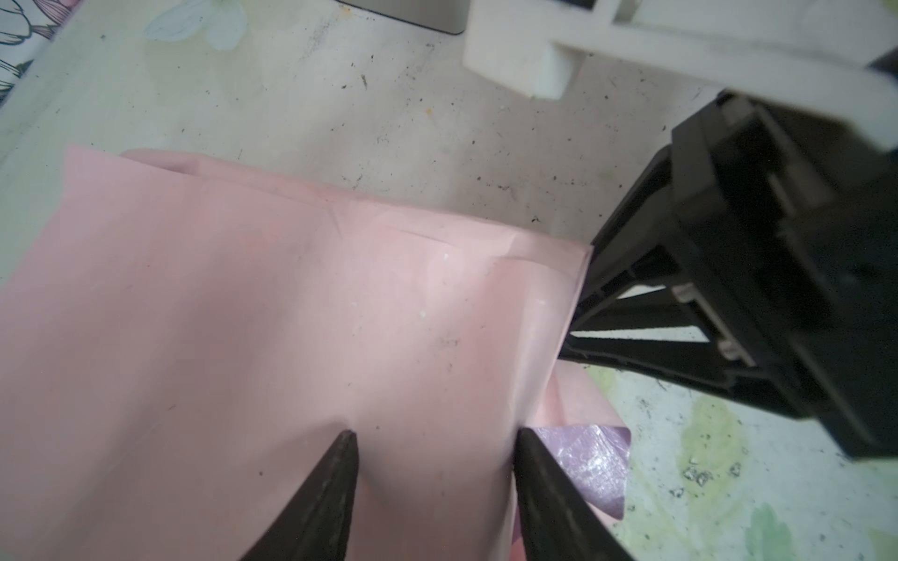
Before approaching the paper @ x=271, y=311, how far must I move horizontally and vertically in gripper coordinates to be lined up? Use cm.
Left by 5.7 centimetres and up by 2.6 centimetres
